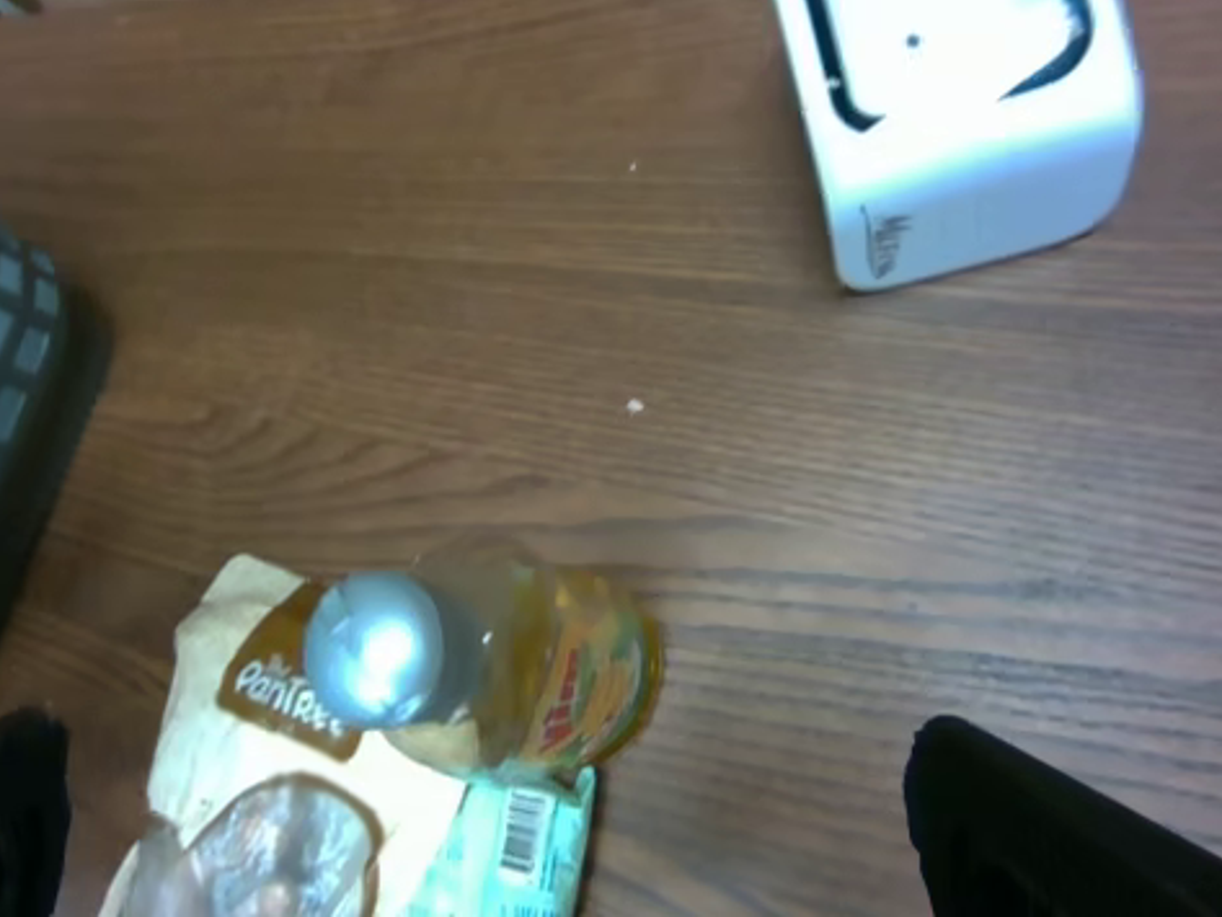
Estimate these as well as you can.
(1) If the rule is 'grab the bottle seen at (481,654) unless it is farther from the camera than the teal packet seen at (505,874)', should the bottle seen at (481,654) be grabbed?
Solution: yes
(2) In a depth map from this camera where larger values mean farther, would the teal packet seen at (505,874) have a larger value than the silver cap seen at (373,644)?
Solution: yes
